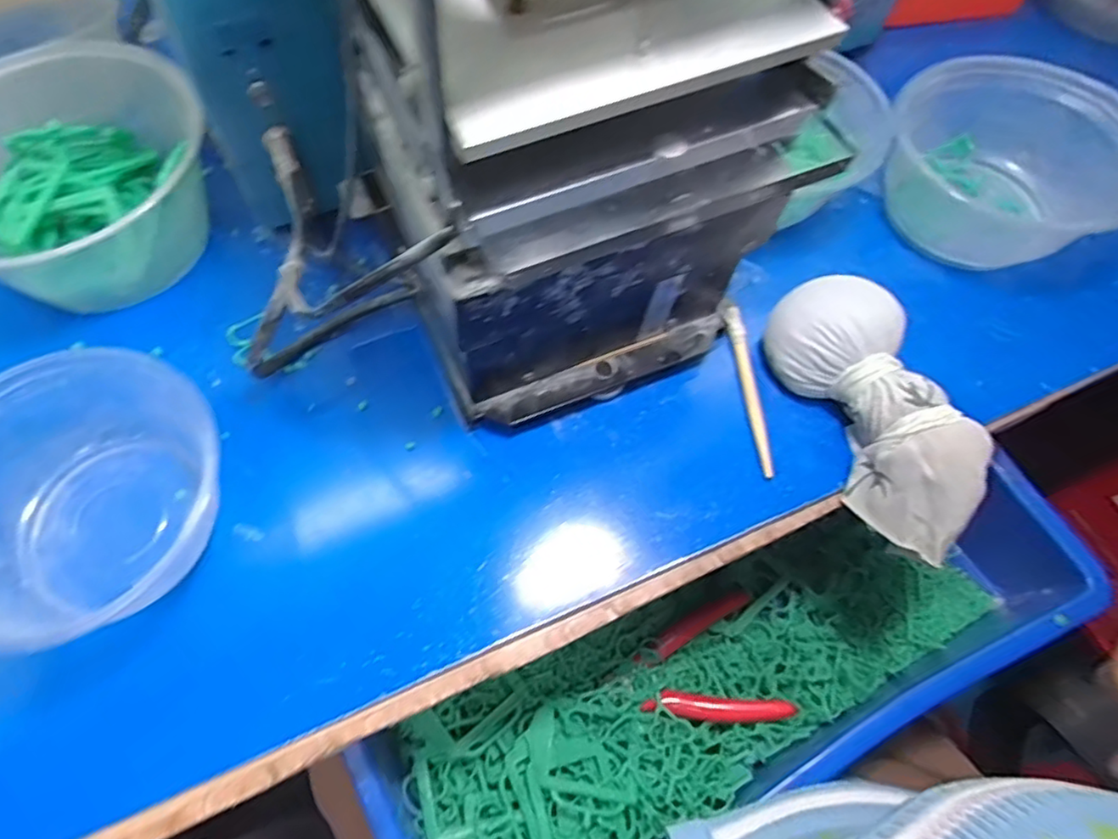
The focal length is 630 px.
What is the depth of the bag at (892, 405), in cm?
31.5
